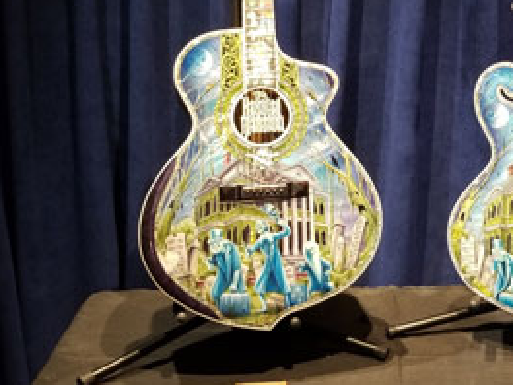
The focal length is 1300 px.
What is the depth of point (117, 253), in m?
2.676
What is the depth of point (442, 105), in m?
2.687
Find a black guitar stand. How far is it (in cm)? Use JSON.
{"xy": [197, 321], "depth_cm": 240.8}
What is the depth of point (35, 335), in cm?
264.0
